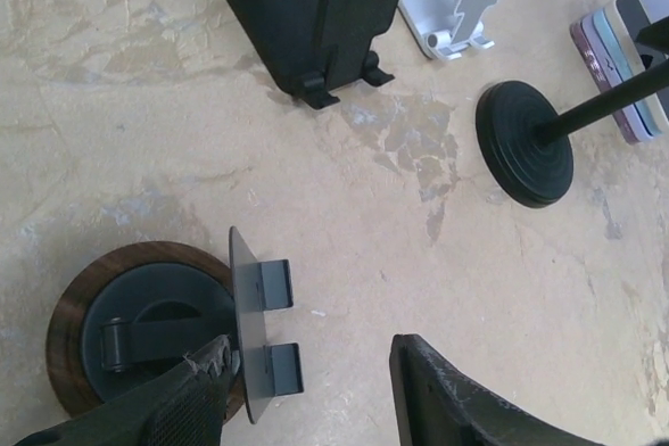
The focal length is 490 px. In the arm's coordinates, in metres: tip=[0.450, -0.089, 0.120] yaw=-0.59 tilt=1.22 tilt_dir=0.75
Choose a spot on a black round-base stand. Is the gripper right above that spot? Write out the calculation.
Black round-base stand: pixel (531, 165)
Going straight down, the gripper lands at: (213, 375)
Offset right in the picture ≈ 0.240 m
Offset up in the picture ≈ 0.177 m
Picture right, in the arm's axes = (cos(yaw), sin(yaw)) = (cos(-0.59), sin(-0.59)) = (0.831, -0.556)
Picture up, in the arm's axes = (-sin(yaw), cos(yaw)) = (0.556, 0.831)
Move = offset right * picture right + offset up * picture up = 0.240 * (0.831, -0.556) + 0.177 * (0.556, 0.831) = (0.298, 0.014) m
Goal = tip + move = (0.450, -0.089) + (0.298, 0.014) = (0.748, -0.075) m
Distance to move = sqrt(0.298^2 + 0.014^2) = 0.298 m
Lined up (within 0.02 m)? 0.298 >= 0.02, so no
